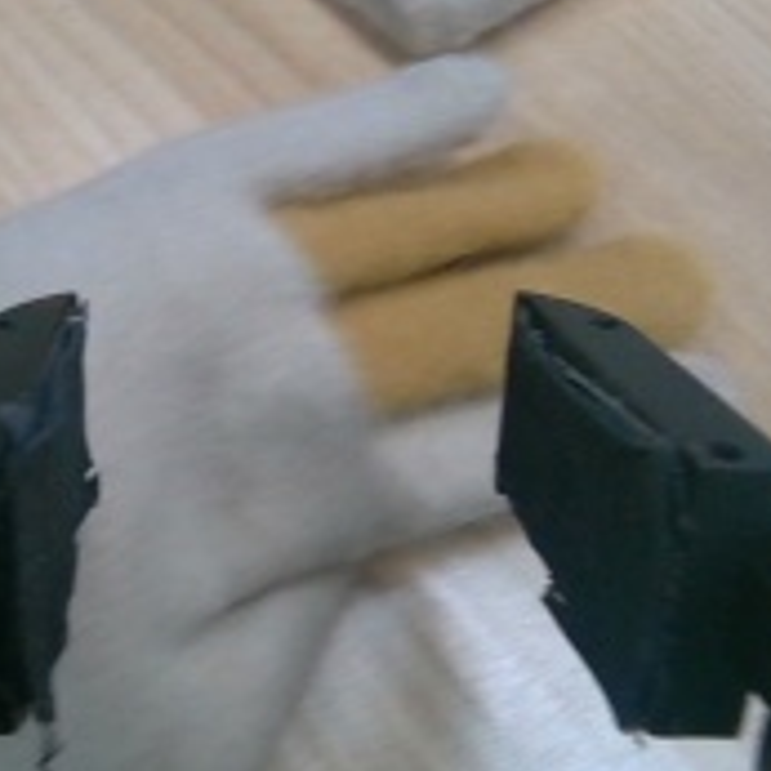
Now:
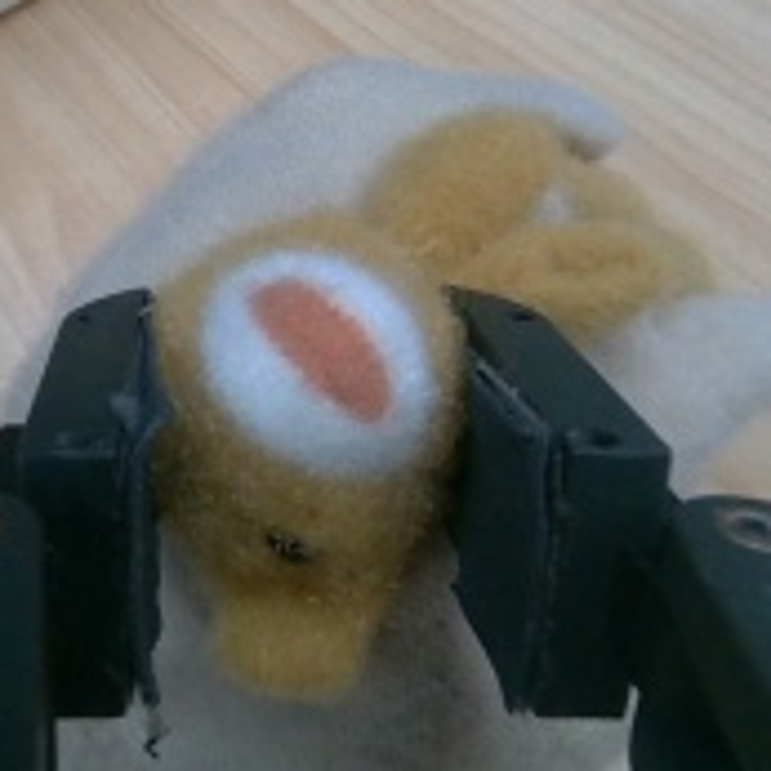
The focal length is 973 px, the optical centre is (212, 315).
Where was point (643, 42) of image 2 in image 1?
out of view
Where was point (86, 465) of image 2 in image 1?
on the gripper
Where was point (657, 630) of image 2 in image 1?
on the gripper
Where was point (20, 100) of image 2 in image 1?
out of view
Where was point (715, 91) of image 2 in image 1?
out of view
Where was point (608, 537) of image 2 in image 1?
on the gripper
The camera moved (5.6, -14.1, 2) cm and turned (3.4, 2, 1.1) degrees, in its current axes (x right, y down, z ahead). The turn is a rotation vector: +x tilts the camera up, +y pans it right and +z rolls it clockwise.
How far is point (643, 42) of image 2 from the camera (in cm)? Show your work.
In image 1: out of view, so can't triangulate
Estimated depth ≈ 29.3 cm
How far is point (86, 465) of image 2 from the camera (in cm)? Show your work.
In image 1: it moves with the camera, so can't triangulate
Estimated depth ≈ 7.2 cm
